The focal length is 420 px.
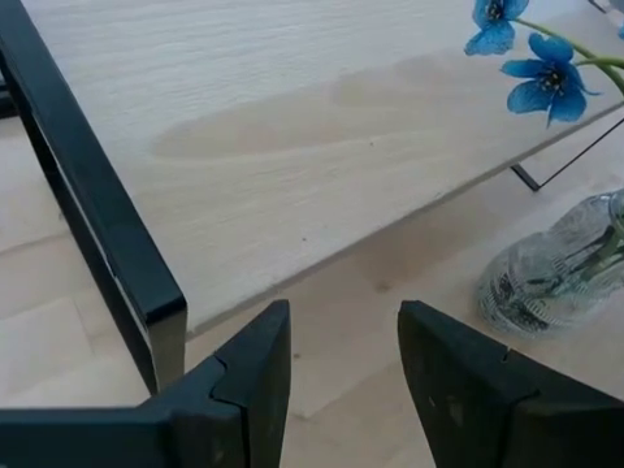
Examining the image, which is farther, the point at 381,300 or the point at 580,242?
the point at 381,300

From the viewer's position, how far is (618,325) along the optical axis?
37.4 centimetres

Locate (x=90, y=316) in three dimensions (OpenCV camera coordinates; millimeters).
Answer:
(-140, 52, 261)

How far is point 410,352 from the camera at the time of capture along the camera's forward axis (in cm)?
9.6

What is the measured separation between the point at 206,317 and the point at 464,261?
0.28 metres

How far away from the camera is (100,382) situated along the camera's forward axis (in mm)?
244

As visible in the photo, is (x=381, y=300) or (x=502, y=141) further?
(x=381, y=300)

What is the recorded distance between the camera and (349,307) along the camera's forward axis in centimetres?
31.3

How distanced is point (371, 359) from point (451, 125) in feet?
0.55

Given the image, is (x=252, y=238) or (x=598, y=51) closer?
(x=252, y=238)

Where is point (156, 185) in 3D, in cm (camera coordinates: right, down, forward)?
(-5.6, -1.8, 15.1)

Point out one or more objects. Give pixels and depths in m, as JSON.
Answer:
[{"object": "shelf", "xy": [312, 117], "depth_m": 0.190}]

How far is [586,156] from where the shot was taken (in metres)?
0.48

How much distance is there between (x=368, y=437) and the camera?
270 millimetres

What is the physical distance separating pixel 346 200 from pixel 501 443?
0.387 ft

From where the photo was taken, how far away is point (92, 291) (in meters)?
0.27

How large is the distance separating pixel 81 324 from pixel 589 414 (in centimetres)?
27.6

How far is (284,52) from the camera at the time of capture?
0.21m
